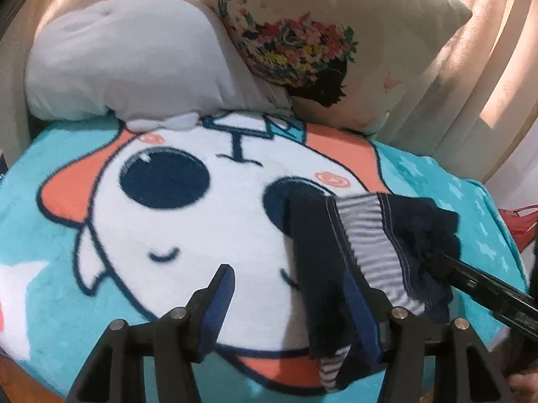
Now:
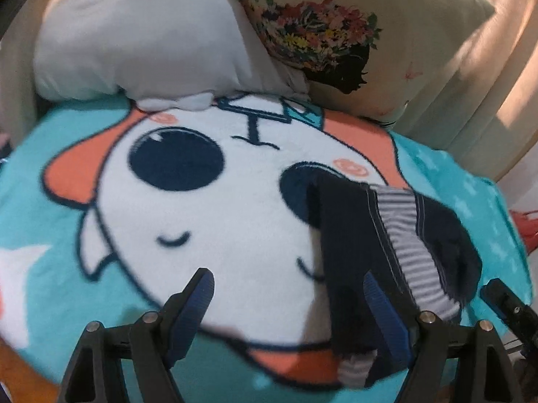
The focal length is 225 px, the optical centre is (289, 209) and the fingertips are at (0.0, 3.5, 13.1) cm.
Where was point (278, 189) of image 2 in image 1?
[261, 205]
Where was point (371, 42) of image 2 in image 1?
[348, 55]
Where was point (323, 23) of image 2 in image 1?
[301, 39]
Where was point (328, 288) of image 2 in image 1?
[303, 296]
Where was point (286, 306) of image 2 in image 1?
[270, 315]
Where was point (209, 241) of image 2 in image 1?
[197, 256]
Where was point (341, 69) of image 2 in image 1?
[321, 83]
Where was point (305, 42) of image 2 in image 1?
[284, 59]
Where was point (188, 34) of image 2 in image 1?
[173, 55]
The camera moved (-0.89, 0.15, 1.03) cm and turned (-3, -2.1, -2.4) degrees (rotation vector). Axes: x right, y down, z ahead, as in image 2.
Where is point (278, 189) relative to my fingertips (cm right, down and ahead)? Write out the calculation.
Match in image 1: (261, 205)
Lens distortion: small
Without the rotation = (261, 205) rotated by (3, 2.1, 2.4) degrees = (270, 192)
Disparity in x = 270 - 278 = -8 px, too small to triangulate
Depth ≈ 20.8 cm
Right of the camera = (x - centre x) · depth / focal length = (278 - 289) · 20.8 / 225 = -1.0 cm
Down from the camera = (y - centre y) · depth / focal length = (189 - 209) · 20.8 / 225 = -1.8 cm
From the fingertips = (right, down, depth) - fingertips = (-1.0, -1.8, 20.8) - (0.0, 3.5, 13.1) = (-1.0, -5.3, 7.7) cm
Between the fingers? no
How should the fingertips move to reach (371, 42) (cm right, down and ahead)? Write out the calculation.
Match in image 1: (348, 55)
Lens distortion: too large to triangulate
Depth ≈ 20.4 cm
Right of the camera ≈ 9.9 cm
Down from the camera ≈ -20.3 cm
From the fingertips = (right, down, depth) - fingertips = (9.9, -20.3, 20.4) - (0.0, 3.5, 13.1) = (9.9, -23.8, 7.3) cm
Between the fingers? no
